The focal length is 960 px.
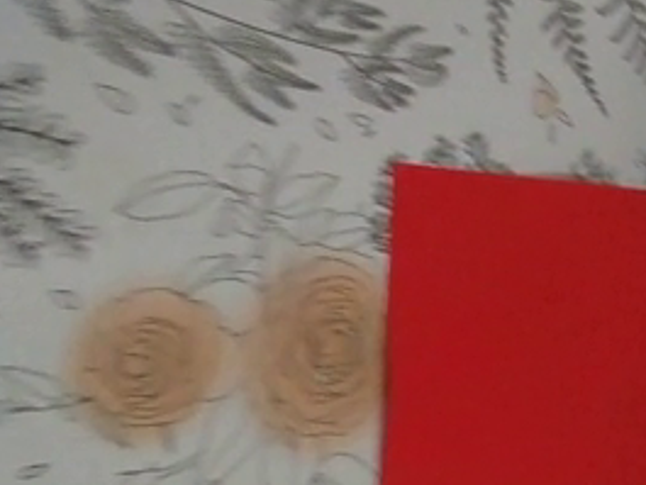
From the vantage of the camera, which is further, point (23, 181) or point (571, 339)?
point (571, 339)

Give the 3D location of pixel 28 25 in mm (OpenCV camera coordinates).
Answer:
(-50, -37, 167)

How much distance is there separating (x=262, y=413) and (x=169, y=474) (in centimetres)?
2.3

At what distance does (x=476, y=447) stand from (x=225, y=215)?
3.63 inches

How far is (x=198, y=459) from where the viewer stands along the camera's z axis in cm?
18.9

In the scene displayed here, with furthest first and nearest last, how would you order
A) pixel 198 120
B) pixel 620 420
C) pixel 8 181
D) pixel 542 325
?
pixel 620 420
pixel 542 325
pixel 198 120
pixel 8 181

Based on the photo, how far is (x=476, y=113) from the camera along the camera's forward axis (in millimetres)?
234

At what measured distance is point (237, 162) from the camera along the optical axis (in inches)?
7.59

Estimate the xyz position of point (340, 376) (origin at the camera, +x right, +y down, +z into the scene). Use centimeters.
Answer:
(0.4, 2.9, 21.0)

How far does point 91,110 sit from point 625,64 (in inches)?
6.41

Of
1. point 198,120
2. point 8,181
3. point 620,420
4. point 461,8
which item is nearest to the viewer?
point 8,181

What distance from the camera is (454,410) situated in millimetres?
232

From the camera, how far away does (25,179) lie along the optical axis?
167mm

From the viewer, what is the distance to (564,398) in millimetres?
256

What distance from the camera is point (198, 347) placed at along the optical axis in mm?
189

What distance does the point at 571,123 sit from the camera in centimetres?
25.6

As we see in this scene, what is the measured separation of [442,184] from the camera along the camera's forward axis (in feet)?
0.745

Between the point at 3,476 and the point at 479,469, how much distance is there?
11.8 centimetres

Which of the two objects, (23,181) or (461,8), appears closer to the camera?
(23,181)

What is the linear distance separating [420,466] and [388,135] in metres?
0.078

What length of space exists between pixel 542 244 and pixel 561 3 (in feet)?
0.213

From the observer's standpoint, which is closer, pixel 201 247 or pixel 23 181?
pixel 23 181

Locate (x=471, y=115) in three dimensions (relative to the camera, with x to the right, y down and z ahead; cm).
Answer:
(3.6, -3.1, 23.2)
